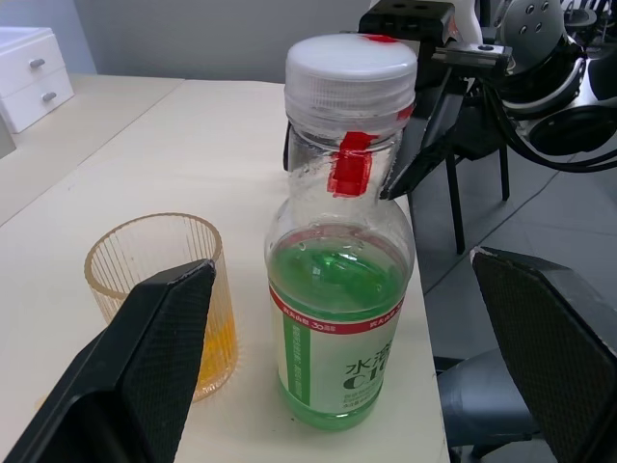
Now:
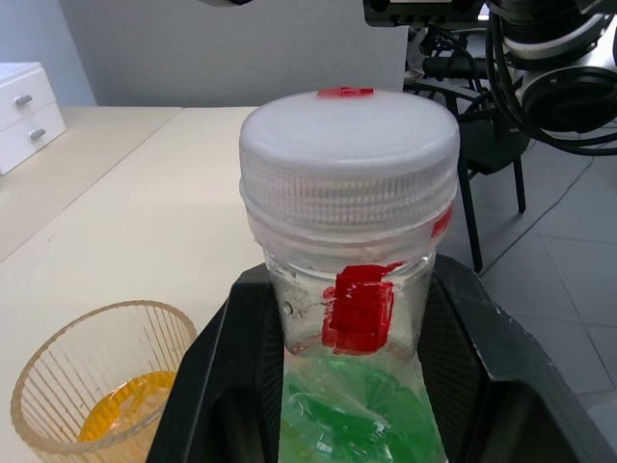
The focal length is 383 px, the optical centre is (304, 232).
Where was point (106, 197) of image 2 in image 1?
[118, 154]
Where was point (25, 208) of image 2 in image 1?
[43, 162]
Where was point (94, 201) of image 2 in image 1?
[107, 157]
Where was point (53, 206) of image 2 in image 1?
[69, 161]
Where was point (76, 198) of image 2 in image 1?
[90, 154]
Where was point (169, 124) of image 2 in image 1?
[172, 94]
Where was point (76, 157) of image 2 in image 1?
[86, 120]
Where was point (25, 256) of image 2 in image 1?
[48, 201]
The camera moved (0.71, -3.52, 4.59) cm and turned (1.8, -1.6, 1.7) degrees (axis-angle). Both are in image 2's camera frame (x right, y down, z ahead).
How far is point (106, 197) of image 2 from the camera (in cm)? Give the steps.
Same point in image 1: (118, 154)
Lens distortion: small
With the camera's turn undone = (118, 154) rotated by (-1.8, 1.6, -1.7) degrees = (130, 173)
Parallax in x = 130 - 106 = 24 px
Pixels from centre = 130 - 304 = -174 px
Depth = (focal length * move right - pixels from centre * move ahead) / parallax = (383 * 0.71 - (-174) * 4.59) / 24 = (271.93 - (-798.66)) / 24 = 1070.59 / 24 = 44.6 cm
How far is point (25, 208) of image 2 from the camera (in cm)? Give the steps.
Same point in image 1: (43, 162)
Lens distortion: small
With the camera's turn undone = (43, 162) rotated by (-1.8, 1.6, -1.7) degrees = (58, 183)
Parallax in x = 58 - 25 = 33 px
Pixels from centre = 58 - 304 = -246 px
Depth = (focal length * move right - pixels from centre * move ahead) / parallax = (383 * 0.71 - (-246) * 4.59) / 33 = (271.93 - (-1129.14)) / 33 = 1401.07 / 33 = 42.5 cm
